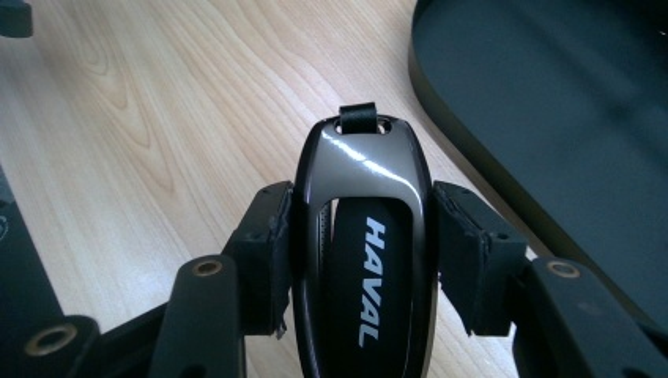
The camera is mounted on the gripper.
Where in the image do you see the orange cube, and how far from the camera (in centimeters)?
The camera can't see the orange cube from here.
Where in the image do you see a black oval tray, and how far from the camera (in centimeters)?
(552, 101), 21.7 centimeters
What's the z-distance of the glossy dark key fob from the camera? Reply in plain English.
Around 8.7 centimeters.
